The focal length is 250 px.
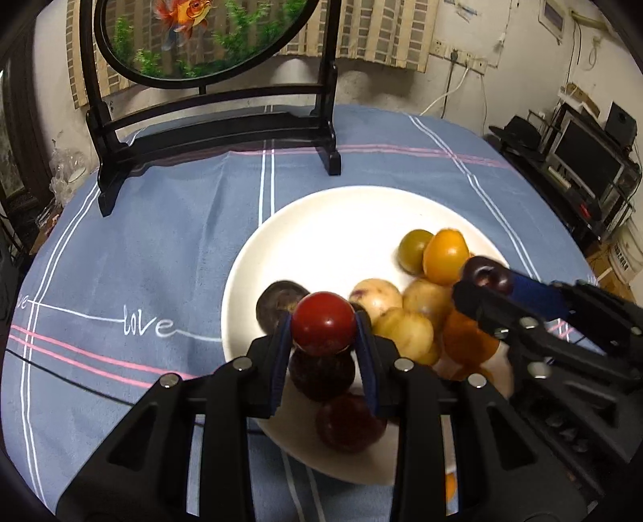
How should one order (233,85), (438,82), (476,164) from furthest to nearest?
(438,82) → (233,85) → (476,164)

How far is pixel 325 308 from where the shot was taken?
10.7 cm

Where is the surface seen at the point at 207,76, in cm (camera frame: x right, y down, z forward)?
(-14.6, -22.9, 23.0)

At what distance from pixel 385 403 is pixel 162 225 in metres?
0.27

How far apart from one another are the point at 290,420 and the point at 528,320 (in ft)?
0.45

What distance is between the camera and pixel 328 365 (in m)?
0.13

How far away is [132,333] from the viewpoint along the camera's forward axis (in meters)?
0.15

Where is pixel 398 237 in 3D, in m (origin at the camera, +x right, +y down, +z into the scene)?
(0.076, -0.017, 0.235)

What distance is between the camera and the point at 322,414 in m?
0.11

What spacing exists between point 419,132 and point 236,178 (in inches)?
13.92

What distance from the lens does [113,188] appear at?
0.26m

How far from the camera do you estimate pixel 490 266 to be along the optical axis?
107mm

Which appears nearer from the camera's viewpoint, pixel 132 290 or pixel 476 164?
pixel 132 290

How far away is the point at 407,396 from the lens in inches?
2.46

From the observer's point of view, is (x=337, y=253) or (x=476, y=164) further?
(x=476, y=164)

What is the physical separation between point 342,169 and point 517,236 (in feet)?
0.87

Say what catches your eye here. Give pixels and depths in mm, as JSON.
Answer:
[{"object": "white plate", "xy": [321, 225], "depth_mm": 227}, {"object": "tablecloth", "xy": [120, 260], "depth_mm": 198}, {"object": "black wooden stand", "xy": [216, 132], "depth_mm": 297}, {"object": "round red fruit", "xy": [324, 329], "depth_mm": 102}]

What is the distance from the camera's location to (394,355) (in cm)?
8.5
